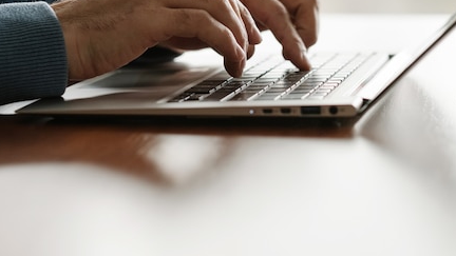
From the viewpoint of this photo, the laptop keyboard is 1.120 m away.
